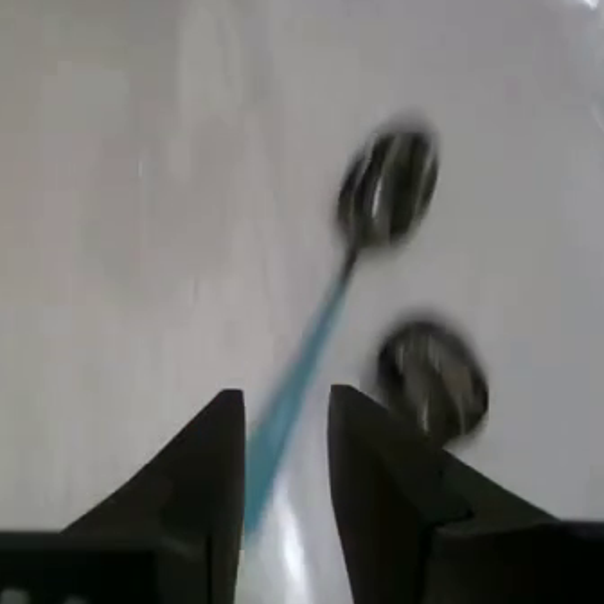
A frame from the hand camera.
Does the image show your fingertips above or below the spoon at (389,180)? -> below
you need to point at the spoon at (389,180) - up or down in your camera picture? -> up
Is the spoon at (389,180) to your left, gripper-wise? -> no
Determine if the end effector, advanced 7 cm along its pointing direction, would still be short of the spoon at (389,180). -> yes
